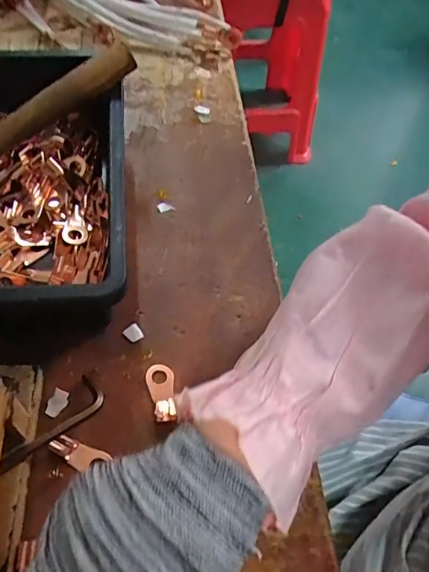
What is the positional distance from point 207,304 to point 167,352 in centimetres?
5.1

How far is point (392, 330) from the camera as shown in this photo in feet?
0.797

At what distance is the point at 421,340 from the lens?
0.246m

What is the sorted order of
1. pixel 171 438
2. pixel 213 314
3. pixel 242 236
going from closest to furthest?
pixel 171 438 → pixel 213 314 → pixel 242 236

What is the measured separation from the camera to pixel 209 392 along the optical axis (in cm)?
24.0

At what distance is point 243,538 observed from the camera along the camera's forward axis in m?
0.203

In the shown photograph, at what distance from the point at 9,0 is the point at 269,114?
81.6cm

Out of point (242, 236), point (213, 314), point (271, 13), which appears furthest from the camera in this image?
point (271, 13)

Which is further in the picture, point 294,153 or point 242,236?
point 294,153

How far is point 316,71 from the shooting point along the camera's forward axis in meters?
1.516

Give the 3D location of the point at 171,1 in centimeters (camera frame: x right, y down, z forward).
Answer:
(-5.3, -34.0, 58.5)

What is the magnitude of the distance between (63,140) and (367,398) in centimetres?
32.5

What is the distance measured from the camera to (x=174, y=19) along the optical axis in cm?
56.6

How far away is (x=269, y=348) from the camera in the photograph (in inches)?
9.74

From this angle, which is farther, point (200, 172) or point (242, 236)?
point (200, 172)

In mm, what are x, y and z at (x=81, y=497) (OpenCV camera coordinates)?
(-59, 95, 200)

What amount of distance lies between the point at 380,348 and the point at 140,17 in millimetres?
498

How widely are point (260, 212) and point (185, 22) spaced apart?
0.973ft

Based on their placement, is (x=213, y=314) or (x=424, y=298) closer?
(x=424, y=298)

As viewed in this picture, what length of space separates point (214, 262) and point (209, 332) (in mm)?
63

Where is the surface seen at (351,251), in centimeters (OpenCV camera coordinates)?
(7.6, -1.8, 26.9)

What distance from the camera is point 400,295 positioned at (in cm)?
24.9

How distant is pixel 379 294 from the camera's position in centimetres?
25.2
